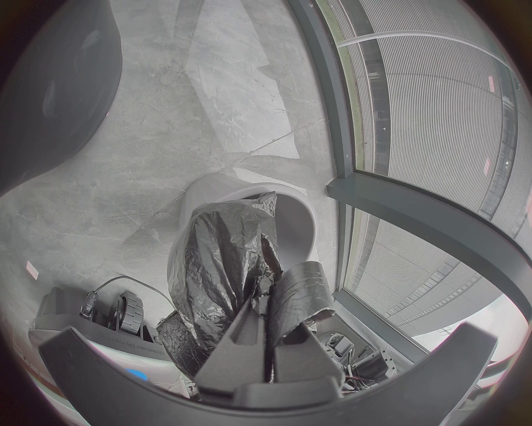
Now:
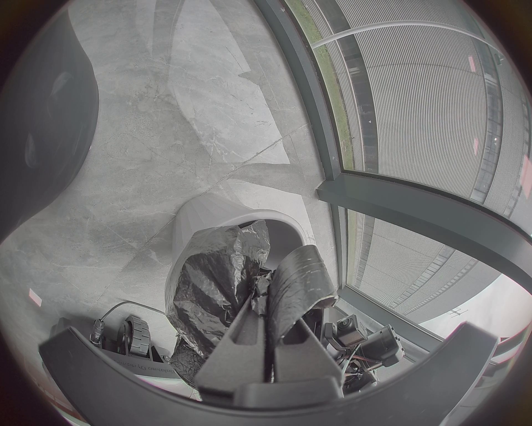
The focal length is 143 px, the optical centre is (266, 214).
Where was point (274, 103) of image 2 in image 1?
[295, 93]
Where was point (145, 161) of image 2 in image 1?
[161, 133]
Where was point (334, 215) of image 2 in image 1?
[341, 214]
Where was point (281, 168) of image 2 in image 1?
[294, 160]
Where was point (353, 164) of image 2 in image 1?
[363, 167]
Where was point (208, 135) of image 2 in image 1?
[227, 115]
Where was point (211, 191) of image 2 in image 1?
[224, 171]
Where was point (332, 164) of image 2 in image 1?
[345, 162]
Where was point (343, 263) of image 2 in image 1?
[343, 265]
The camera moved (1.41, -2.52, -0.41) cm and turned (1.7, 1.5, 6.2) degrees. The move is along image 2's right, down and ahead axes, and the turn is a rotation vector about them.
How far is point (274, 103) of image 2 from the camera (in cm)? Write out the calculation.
Same point in image 1: (295, 93)
Lens distortion: too large to triangulate
Estimated depth ≈ 36.5 cm
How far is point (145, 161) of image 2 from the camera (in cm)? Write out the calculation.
Same point in image 1: (161, 133)
Lens distortion: too large to triangulate
Estimated depth ≈ 23.8 cm
